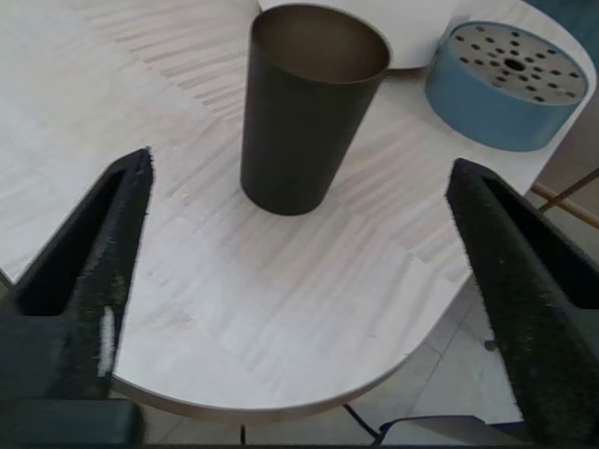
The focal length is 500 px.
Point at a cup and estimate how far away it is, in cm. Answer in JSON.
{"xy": [317, 52], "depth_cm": 30.8}
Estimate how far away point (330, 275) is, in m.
0.31
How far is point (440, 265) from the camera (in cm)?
32.8
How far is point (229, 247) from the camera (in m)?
0.32
